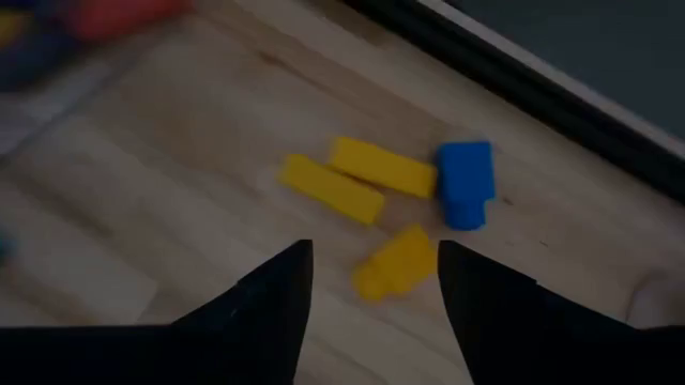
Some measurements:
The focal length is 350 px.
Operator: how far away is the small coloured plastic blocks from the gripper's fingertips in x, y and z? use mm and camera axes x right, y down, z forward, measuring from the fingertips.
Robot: (15, -36, 134)
